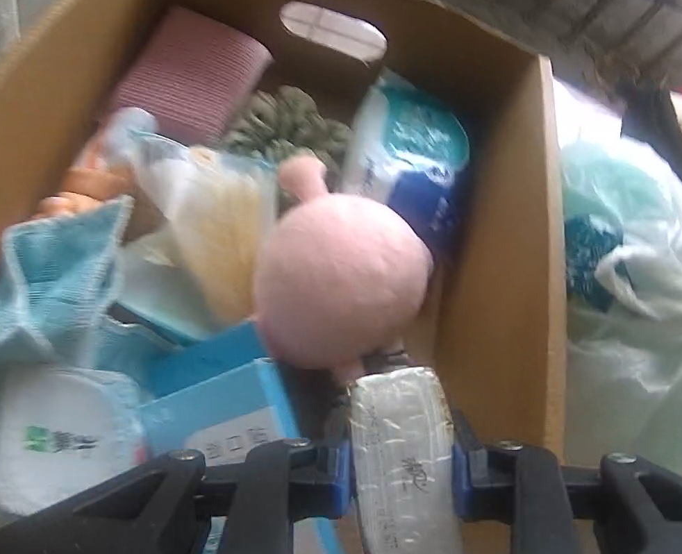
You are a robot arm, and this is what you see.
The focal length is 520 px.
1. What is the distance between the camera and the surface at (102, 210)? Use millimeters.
about 217 millimetres
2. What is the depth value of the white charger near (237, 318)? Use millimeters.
not in the image
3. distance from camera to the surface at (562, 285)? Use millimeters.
about 229 millimetres
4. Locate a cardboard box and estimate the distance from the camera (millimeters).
(493, 271), 283 millimetres
